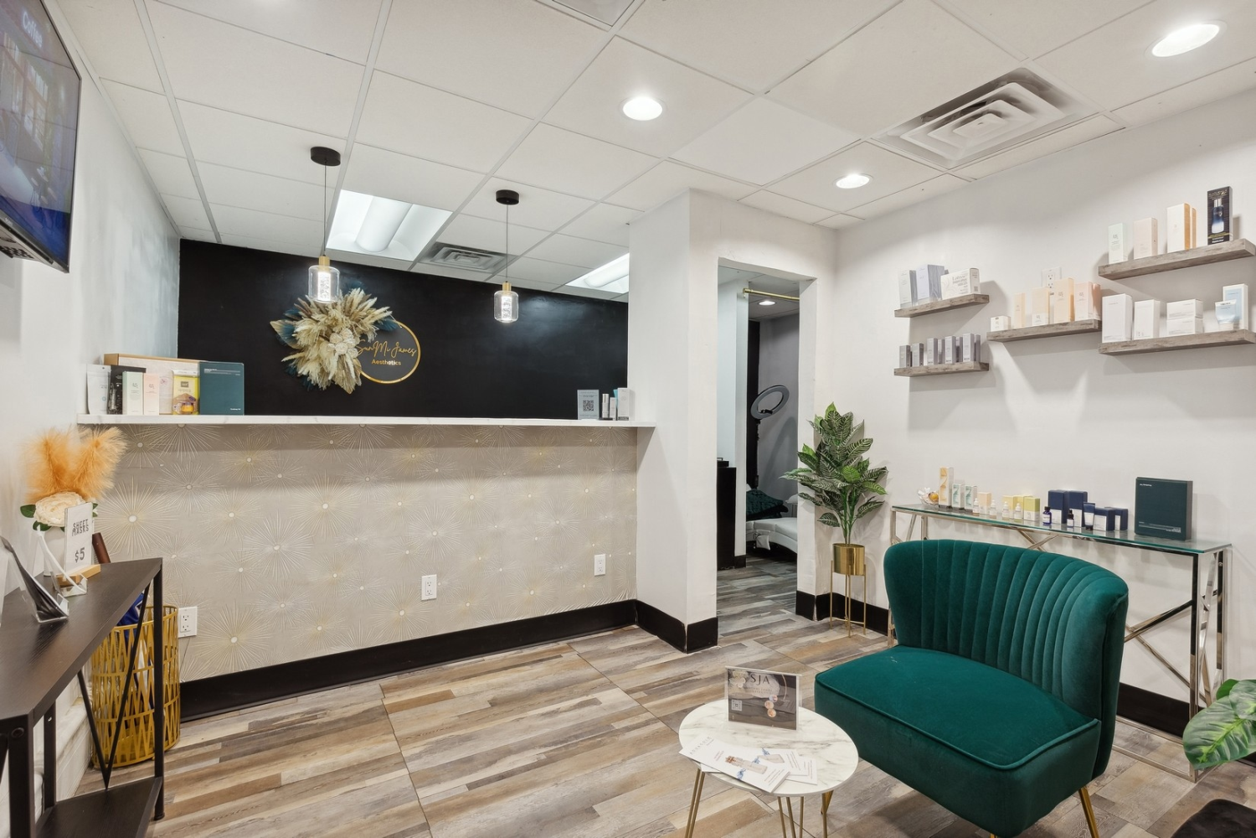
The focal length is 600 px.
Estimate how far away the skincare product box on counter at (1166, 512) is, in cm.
248.0
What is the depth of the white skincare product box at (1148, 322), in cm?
253.3
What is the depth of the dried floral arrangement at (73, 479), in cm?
156.3
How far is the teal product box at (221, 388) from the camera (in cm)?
257.0
